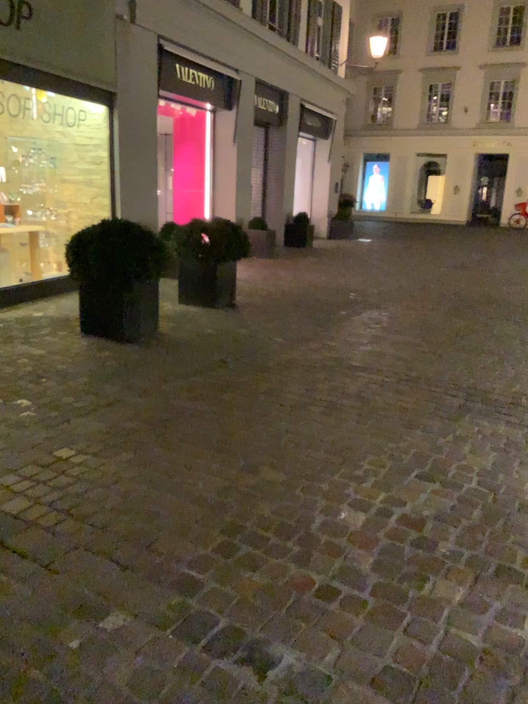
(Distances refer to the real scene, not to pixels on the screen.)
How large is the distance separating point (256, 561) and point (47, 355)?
296 cm

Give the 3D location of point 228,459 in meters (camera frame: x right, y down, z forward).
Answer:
(-0.18, 0.58, 2.97)

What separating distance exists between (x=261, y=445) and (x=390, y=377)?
151 centimetres

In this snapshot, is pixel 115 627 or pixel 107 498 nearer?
pixel 115 627

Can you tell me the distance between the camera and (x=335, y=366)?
451 cm

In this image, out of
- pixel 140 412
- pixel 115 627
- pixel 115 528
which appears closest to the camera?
pixel 115 627

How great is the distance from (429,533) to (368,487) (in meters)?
0.41

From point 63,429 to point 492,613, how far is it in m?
2.35

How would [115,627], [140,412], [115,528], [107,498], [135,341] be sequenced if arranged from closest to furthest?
1. [115,627]
2. [115,528]
3. [107,498]
4. [140,412]
5. [135,341]

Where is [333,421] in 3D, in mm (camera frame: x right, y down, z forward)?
(415, 455, 3492)

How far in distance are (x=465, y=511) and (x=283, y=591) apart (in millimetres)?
977

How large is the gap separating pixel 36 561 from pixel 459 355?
3718mm

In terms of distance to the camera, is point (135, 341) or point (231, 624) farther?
point (135, 341)

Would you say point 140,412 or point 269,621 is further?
point 140,412

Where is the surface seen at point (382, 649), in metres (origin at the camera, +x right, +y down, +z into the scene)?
(0.37, 0.93, 1.80)

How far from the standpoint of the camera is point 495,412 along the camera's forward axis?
12.1 ft

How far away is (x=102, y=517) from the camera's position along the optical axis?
244 cm

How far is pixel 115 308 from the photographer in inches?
192

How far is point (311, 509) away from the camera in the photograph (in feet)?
8.32

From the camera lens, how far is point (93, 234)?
4938 mm

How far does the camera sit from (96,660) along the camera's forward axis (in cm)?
172

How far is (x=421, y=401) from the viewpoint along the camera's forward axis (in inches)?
151

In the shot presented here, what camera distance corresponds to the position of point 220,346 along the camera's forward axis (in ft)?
16.3
